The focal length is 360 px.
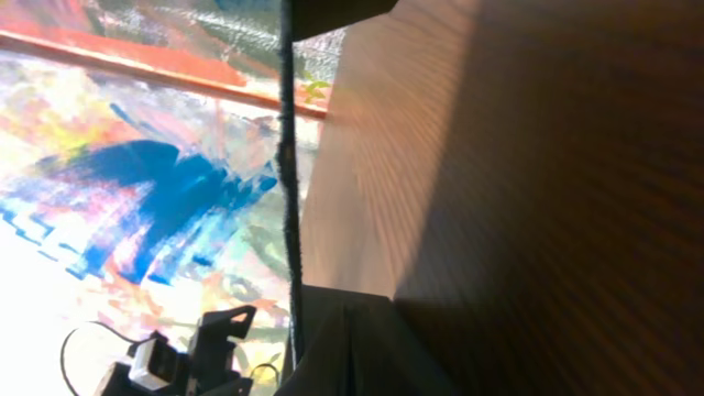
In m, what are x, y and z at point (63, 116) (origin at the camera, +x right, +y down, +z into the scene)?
(-0.689, -0.194, 0.853)

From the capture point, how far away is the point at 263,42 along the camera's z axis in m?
0.819

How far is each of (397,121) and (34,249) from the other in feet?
3.872

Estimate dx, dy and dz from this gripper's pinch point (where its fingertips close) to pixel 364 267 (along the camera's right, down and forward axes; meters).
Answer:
(0.017, 0.041, 0.286)

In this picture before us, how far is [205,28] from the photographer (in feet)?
2.600

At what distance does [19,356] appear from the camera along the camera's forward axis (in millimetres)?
1202

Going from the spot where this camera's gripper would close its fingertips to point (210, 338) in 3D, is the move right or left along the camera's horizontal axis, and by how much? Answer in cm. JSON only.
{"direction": "left", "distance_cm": 18.2}

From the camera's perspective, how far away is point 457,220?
218mm

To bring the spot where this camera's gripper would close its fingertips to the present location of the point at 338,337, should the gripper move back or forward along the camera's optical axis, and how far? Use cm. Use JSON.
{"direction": "back", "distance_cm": 2.1}

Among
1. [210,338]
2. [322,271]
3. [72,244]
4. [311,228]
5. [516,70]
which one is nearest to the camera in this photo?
[516,70]

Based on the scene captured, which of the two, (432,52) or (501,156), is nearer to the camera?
(501,156)

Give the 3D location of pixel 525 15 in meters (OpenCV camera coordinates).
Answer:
(0.092, -0.094, 0.184)

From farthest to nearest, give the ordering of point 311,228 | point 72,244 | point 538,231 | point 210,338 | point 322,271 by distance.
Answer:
1. point 72,244
2. point 311,228
3. point 322,271
4. point 210,338
5. point 538,231

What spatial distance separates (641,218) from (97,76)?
3.343ft

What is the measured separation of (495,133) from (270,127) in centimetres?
79.6

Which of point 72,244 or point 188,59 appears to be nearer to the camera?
point 188,59

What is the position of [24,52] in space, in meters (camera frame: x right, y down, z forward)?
(-0.714, -0.317, 0.780)

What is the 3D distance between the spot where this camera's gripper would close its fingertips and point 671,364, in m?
0.090

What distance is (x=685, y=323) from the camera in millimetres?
96

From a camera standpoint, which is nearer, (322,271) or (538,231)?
(538,231)

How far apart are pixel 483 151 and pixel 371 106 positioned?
0.281m

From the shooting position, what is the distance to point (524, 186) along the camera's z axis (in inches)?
6.50

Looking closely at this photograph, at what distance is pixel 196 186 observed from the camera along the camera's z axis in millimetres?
981

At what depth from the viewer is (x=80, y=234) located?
39.81 inches

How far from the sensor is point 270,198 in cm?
102.5

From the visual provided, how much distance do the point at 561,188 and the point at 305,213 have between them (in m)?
0.842

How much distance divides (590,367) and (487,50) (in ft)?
0.569
